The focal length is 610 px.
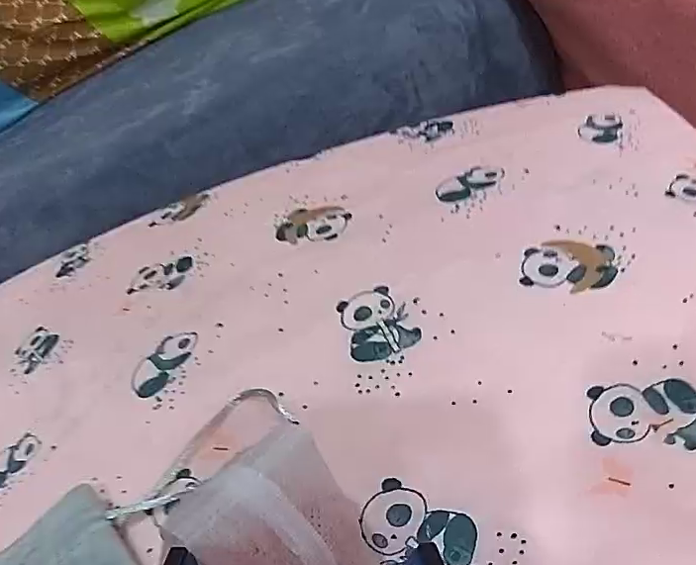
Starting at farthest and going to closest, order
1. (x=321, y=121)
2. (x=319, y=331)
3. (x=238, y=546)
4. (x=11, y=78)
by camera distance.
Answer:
(x=11, y=78), (x=321, y=121), (x=319, y=331), (x=238, y=546)

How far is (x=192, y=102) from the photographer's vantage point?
21.09 inches

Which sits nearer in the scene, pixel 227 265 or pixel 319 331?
pixel 319 331

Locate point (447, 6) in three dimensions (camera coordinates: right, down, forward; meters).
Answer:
(0.100, -0.276, 0.558)

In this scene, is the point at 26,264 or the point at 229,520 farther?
the point at 26,264

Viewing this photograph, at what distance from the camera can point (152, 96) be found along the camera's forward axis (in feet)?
1.968

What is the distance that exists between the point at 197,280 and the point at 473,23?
43.0 centimetres

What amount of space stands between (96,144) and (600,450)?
50.8 cm

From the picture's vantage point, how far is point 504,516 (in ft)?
0.481

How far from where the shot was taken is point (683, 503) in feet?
0.436

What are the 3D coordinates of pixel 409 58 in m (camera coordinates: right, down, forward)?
(0.059, -0.212, 0.549)

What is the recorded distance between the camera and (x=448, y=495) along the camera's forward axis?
15.6 centimetres

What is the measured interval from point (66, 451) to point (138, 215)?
301mm

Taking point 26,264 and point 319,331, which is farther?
point 26,264

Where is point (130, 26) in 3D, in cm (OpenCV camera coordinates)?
(-29.1, -37.5, 77.7)

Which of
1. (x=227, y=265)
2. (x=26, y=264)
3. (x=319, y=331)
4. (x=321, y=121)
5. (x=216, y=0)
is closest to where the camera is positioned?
(x=319, y=331)

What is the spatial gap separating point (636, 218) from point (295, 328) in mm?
138

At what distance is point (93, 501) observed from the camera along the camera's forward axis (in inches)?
6.97

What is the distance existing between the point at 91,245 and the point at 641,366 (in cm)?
30.8

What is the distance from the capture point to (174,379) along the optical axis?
0.740ft

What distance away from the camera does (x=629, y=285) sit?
0.639 feet

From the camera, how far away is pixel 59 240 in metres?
0.470

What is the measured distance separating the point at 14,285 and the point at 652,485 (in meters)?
0.371
